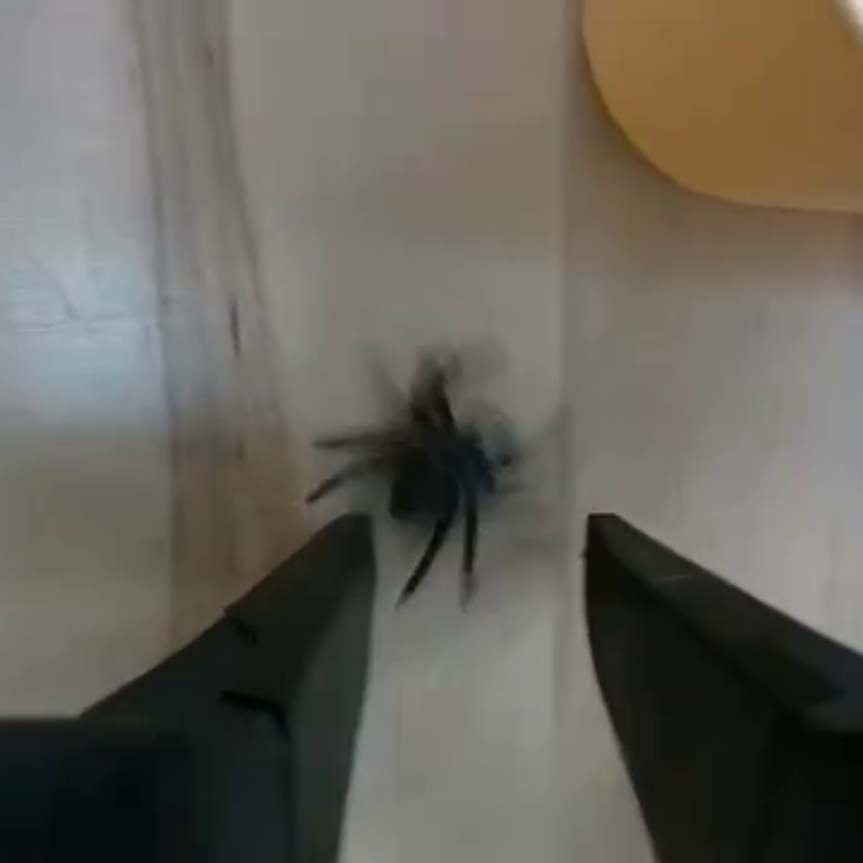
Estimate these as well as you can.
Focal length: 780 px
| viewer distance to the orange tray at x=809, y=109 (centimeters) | 5.9 |
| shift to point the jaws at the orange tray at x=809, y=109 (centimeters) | 1.9 right; 5.7 up |
